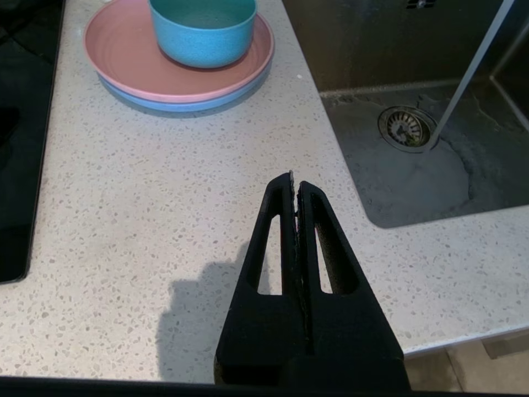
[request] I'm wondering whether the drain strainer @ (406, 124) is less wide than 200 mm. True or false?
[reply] True
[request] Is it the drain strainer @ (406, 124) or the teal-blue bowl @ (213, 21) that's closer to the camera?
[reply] teal-blue bowl
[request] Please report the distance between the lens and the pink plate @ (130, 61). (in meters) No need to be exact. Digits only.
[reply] 0.36
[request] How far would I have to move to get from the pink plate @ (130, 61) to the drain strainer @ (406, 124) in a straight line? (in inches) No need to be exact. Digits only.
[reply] 20
